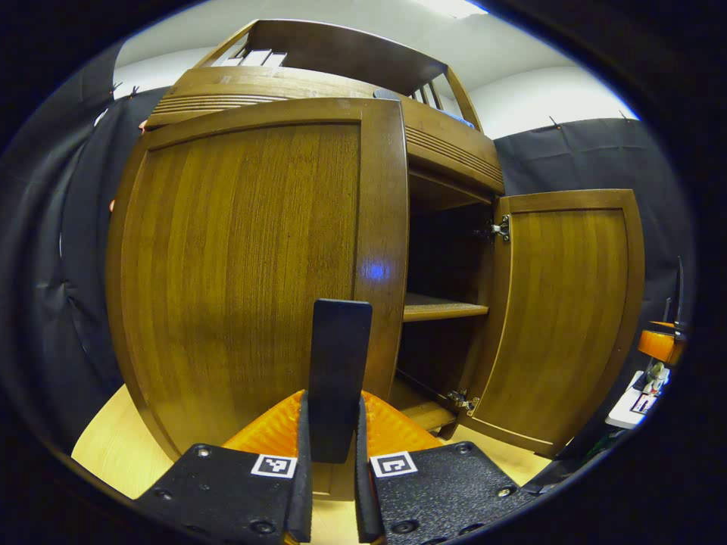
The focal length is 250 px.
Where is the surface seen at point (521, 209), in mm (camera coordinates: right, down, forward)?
(268, -118, 331)

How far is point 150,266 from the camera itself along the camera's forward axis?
139mm

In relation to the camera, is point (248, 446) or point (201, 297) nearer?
point (248, 446)

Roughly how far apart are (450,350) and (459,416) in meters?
0.170

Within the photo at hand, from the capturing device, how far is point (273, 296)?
0.157 metres

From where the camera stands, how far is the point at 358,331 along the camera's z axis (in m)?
0.116

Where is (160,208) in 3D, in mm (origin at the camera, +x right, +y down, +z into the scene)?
(-162, -61, 139)

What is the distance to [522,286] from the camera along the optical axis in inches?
13.06

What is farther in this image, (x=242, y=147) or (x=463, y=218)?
(x=463, y=218)

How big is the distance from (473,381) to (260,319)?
41.0 cm

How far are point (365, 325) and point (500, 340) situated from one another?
34.9 cm

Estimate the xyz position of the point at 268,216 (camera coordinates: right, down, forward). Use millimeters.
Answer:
(-65, -44, 154)

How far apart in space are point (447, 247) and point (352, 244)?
0.363 m

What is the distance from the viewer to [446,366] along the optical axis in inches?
17.54

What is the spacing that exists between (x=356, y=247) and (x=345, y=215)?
0.027 m

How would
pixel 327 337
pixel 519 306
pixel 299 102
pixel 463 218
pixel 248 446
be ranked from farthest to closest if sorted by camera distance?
pixel 463 218
pixel 519 306
pixel 299 102
pixel 327 337
pixel 248 446

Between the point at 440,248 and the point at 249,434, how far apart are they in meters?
0.489

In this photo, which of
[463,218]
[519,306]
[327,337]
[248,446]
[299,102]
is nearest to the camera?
[248,446]

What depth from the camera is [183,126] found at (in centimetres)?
13.2

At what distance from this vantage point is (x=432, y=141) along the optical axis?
0.287m

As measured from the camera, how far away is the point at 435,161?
0.945 feet

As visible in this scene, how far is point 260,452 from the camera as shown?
0.065m
